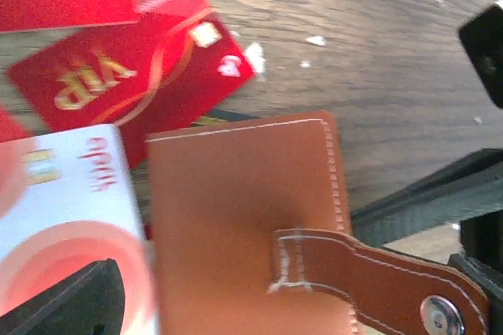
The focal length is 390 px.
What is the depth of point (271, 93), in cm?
18.9
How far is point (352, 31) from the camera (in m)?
0.223
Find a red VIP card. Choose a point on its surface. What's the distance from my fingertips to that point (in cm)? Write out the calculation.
Where the fingertips would meet: at (283, 282), depth ≈ 9.5 cm
Red VIP card: at (147, 76), depth ≈ 15.9 cm
Forward = object depth − fingertip depth = 15.9 − 9.5 = 6.4 cm
Right of the fingertips ≈ -5.5 cm
Down from the fingertips ≈ -6.0 cm
Distance = √(forward² + right² + down²) = √(6.4² + (-5.5)² + (-6.0)²) = 10.4 cm
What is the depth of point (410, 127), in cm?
23.7
